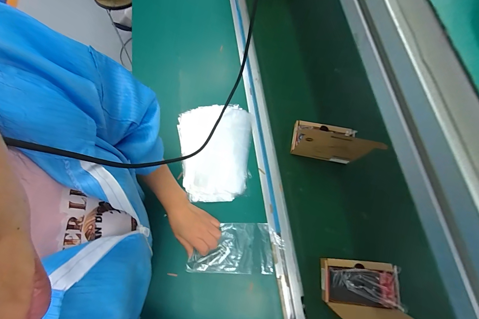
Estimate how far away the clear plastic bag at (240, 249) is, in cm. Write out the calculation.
Opposite edges: (186, 262), (274, 264)
True span: about 18.6 cm
Span in the image = sqrt((274 - 186)^2 + (264 - 262)^2) = 88 px
Focal length: about 240 px
Depth = focal length * true span / span in the image = 240 * 18.6 / 88 = 50.7 cm
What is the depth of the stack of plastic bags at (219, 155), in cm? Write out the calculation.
Opposite edges: (214, 104), (214, 202)
True span: about 23.3 cm
Span in the image = 202 - 104 = 98 px
Depth = focal length * true span / span in the image = 240 * 23.3 / 98 = 57.1 cm
